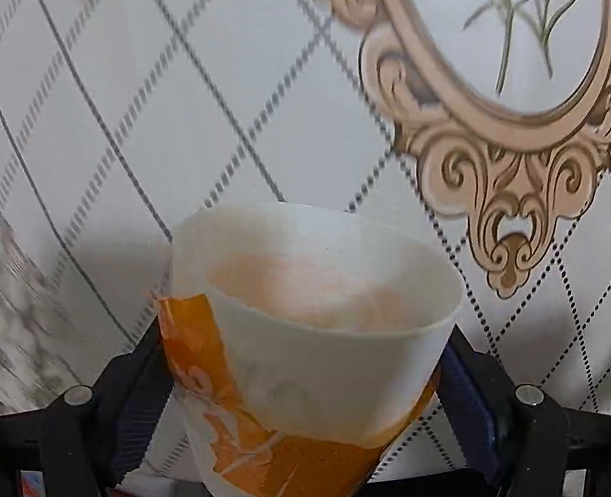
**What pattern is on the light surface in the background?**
It has a diamond pattern made of crisscrossing dark and grey lines.

**What distance is the point at pixel 233,131 from the camera at? No need to be exact. Write numbers in words.**
Seventeen centimetres.

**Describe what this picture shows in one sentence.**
A gripper holds a white and orange cup in front of a light wall covering with crisscrossing lines and an ornate brown frame design.

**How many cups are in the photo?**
There is one cup.

